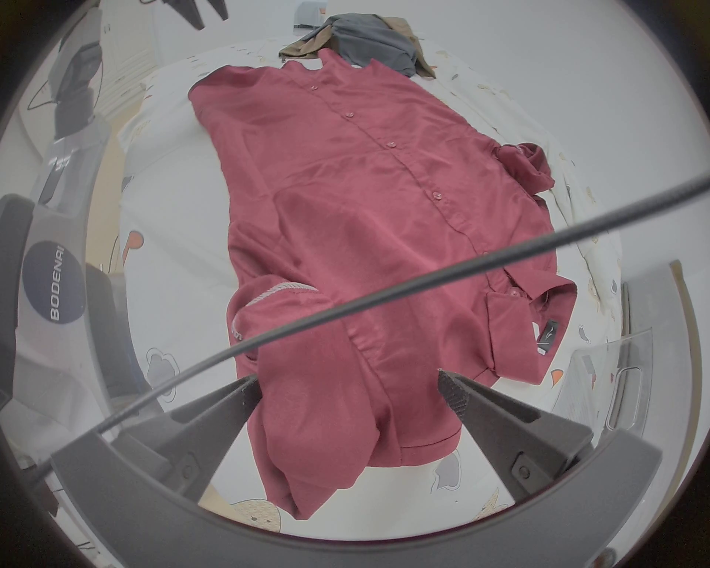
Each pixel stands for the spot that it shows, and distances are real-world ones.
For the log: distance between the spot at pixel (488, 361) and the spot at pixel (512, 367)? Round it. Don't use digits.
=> three centimetres
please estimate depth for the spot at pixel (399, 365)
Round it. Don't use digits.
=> twelve centimetres
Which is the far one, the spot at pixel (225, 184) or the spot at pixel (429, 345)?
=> the spot at pixel (225, 184)
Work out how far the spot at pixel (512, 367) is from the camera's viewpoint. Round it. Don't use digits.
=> fourteen centimetres
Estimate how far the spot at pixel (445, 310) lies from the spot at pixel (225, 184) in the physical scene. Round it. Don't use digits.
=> twenty-three centimetres
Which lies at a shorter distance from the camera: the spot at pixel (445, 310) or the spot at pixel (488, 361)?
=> the spot at pixel (445, 310)
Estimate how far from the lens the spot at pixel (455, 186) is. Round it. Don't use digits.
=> twenty-two centimetres
